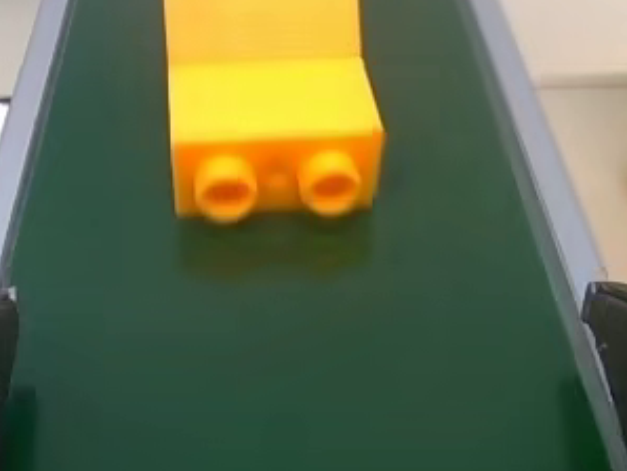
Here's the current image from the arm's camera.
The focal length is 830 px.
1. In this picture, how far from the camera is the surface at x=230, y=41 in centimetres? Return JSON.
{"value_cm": 12.7}
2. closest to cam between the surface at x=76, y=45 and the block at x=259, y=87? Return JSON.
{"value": "block at x=259, y=87"}
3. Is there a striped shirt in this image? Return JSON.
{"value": false}
